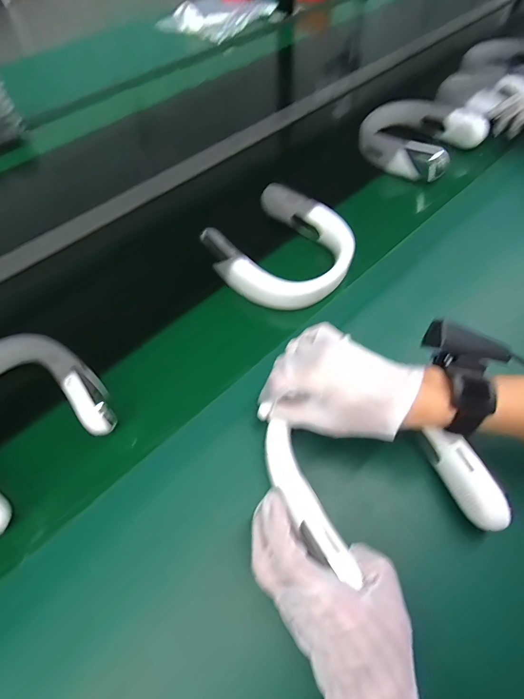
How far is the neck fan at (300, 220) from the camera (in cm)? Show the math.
Endpoints: (229, 287), (336, 212)
Real size ≈ 19.5 cm
Size in the image = √((336 − 229)² + (287 − 212)²) = 131 px
Focal length ≈ 350 px
Depth = focal length × real size ÷ size in the image = 350 × 19.5 ÷ 131 = 52.1 cm
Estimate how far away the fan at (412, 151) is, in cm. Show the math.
Endpoints: (362, 120), (477, 146)
Real size ≈ 23.6 cm
Size in the image = √((477 − 362)² + (146 − 120)²) = 118 px
Depth = focal length × real size ÷ size in the image = 350 × 23.6 ÷ 118 = 70.0 cm
